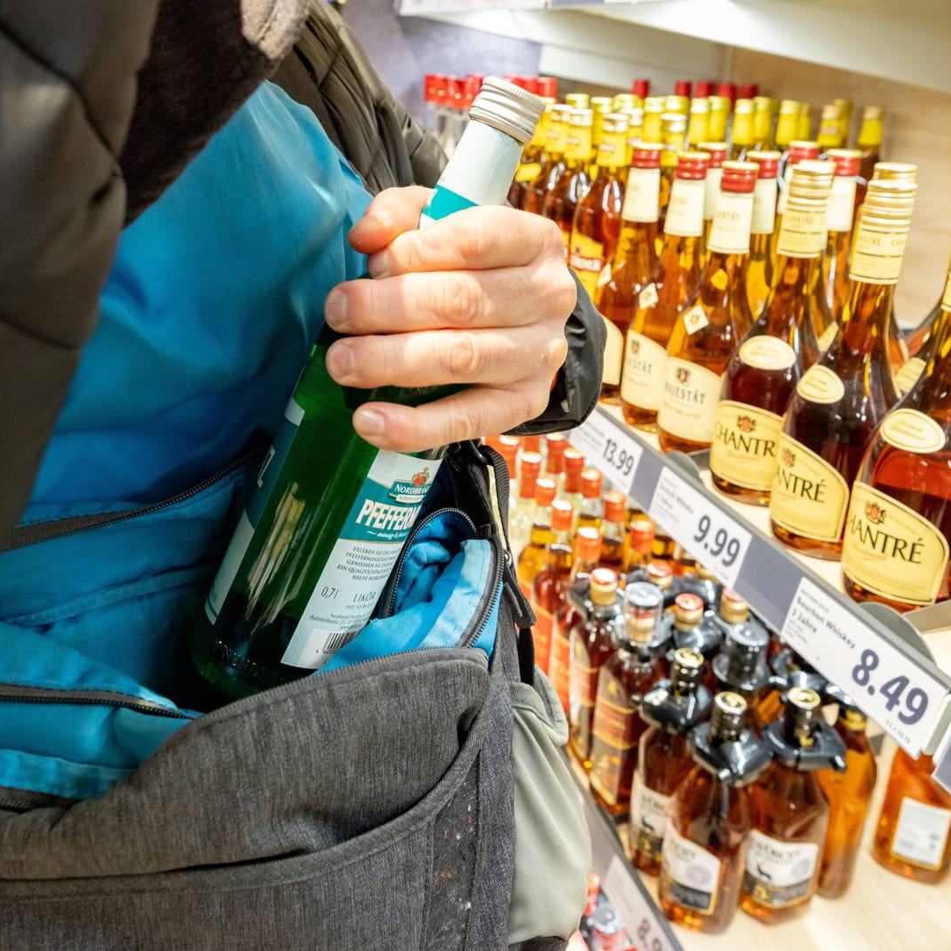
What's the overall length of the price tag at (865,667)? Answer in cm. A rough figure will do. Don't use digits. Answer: Eleven centimetres.
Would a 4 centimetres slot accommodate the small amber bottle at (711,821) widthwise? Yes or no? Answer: No.
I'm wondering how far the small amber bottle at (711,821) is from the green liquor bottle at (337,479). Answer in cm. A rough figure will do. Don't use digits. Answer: Sixty-four centimetres.
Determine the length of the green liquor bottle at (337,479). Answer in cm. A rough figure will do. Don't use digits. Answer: Twenty-six centimetres.
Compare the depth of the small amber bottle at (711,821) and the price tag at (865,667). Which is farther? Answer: The small amber bottle.
